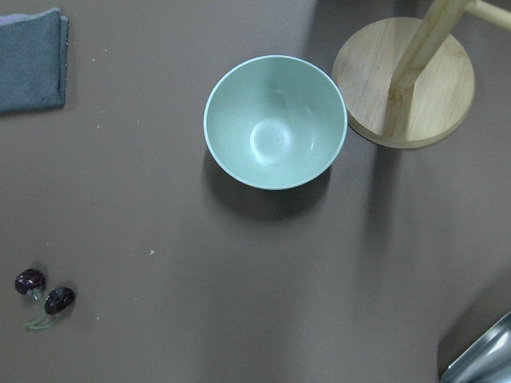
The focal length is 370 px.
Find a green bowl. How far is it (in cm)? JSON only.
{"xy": [275, 121], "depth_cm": 39.2}
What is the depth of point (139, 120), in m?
0.414
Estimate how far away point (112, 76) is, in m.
0.428
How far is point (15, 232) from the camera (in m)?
0.397
